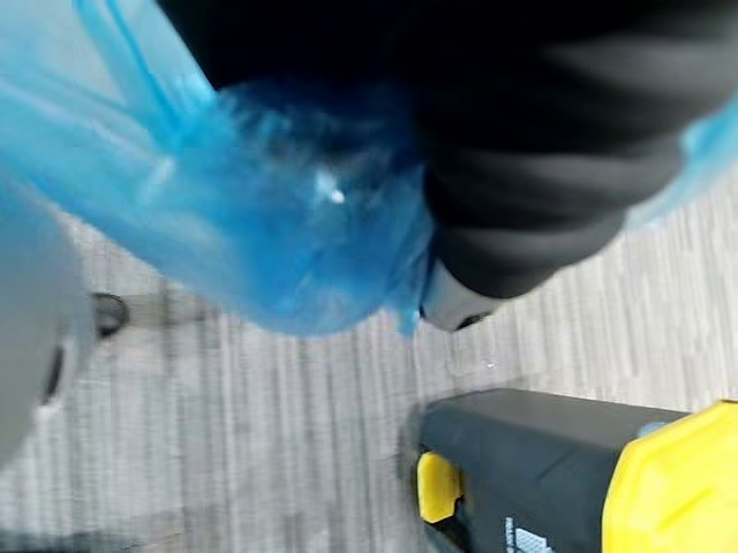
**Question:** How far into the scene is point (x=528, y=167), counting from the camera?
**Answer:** roughly 4.7cm

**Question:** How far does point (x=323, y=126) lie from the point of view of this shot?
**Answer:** roughly 6.5cm

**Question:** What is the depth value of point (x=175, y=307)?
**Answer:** roughly 52.0cm

